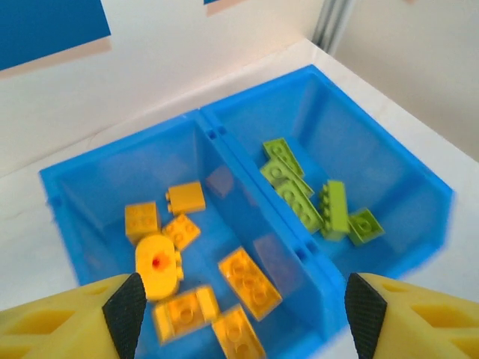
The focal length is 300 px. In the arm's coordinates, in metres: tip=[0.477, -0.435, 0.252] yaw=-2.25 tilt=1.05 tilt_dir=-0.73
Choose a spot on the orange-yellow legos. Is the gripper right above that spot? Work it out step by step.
Orange-yellow legos: pixel (247, 280)
Spot straight below the gripper: (224, 346)
Offset right in the picture ~ 0.021 m
Offset up in the picture ~ 0.058 m
Picture right, in the arm's axes = (cos(yaw), sin(yaw)) = (cos(-2.25), sin(-2.25)) = (-0.628, -0.778)
Picture up, in the arm's axes = (-sin(yaw), cos(yaw)) = (0.778, -0.628)
Move = offset right * picture right + offset up * picture up = 0.021 * (-0.628, -0.778) + 0.058 * (0.778, -0.628) = (0.032, -0.053) m
Goal = tip + move = (0.477, -0.435) + (0.032, -0.053) = (0.509, -0.488) m
Distance to move = sqrt(0.032**2 + (-0.053)**2) = 0.062 m
Lined up (within 0.02 m)? 0.062 >= 0.02, so no
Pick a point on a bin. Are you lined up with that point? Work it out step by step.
Bin: pixel (120, 156)
Spot straight below the gripper: (224, 346)
Offset right in the picture ~ -0.101 m
Offset up in the picture ~ 0.144 m
Picture right, in the arm's axes = (cos(yaw), sin(yaw)) = (cos(-2.25), sin(-2.25)) = (-0.628, -0.778)
Picture up, in the arm's axes = (-sin(yaw), cos(yaw)) = (0.778, -0.628)
Move = offset right * picture right + offset up * picture up = -0.101 * (-0.628, -0.778) + 0.144 * (0.778, -0.628) = (0.175, -0.012) m
Goal = tip + move = (0.477, -0.435) + (0.175, -0.012) = (0.652, -0.447) m
Distance to move = sqrt(0.175**2 + (-0.012)**2) = 0.175 m
Lined up (within 0.02 m)? 0.175 >= 0.02, so no
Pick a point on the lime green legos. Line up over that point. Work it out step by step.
Lime green legos: pixel (299, 196)
Spot straight below the gripper: (224, 346)
Offset right in the picture ~ 0.085 m
Offset up in the picture ~ 0.157 m
Picture right, in the arm's axes = (cos(yaw), sin(yaw)) = (cos(-2.25), sin(-2.25)) = (-0.628, -0.778)
Picture up, in the arm's axes = (-sin(yaw), cos(yaw)) = (0.778, -0.628)
Move = offset right * picture right + offset up * picture up = 0.085 * (-0.628, -0.778) + 0.157 * (0.778, -0.628) = (0.069, -0.165) m
Goal = tip + move = (0.477, -0.435) + (0.069, -0.165) = (0.546, -0.600) m
Distance to move = sqrt(0.069**2 + (-0.165)**2) = 0.179 m
Lined up already (within 0.02 m)? 0.179 >= 0.02, so no
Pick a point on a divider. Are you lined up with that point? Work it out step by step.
Divider: pixel (243, 176)
Spot straight below the gripper: (224, 346)
Offset right in the picture ~ 0.011 m
Offset up in the picture ~ 0.123 m
Picture right, in the arm's axes = (cos(yaw), sin(yaw)) = (cos(-2.25), sin(-2.25)) = (-0.628, -0.778)
Picture up, in the arm's axes = (-sin(yaw), cos(yaw)) = (0.778, -0.628)
Move = offset right * picture right + offset up * picture up = 0.011 * (-0.628, -0.778) + 0.123 * (0.778, -0.628) = (0.089, -0.086) m
Goal = tip + move = (0.477, -0.435) + (0.089, -0.086) = (0.566, -0.521) m
Distance to move = sqrt(0.089**2 + (-0.086)**2) = 0.124 m
Lined up (within 0.02 m)? 0.124 >= 0.02, so no
